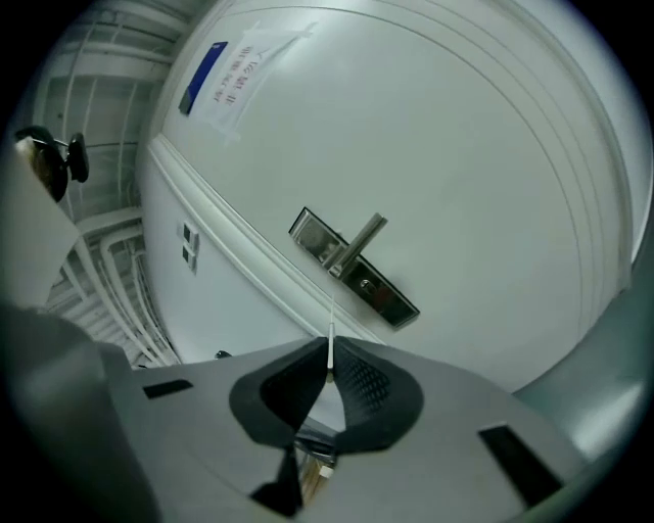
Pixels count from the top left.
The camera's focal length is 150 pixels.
measured depth of the surface at x=222, y=244 = 372 mm
the surface at x=297, y=327–the surface at x=222, y=244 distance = 323 mm
the surface at x=297, y=327 depth (from camera) = 434 mm
front-most of the surface at x=347, y=180, the surface at x=206, y=226 = The surface at x=347, y=180
distance from camera to the surface at x=298, y=287 = 370 mm
more distant: the surface at x=452, y=270 or the surface at x=451, y=351 = The surface at x=451, y=351
the surface at x=347, y=180 to the surface at x=206, y=226 straight line = 408 mm
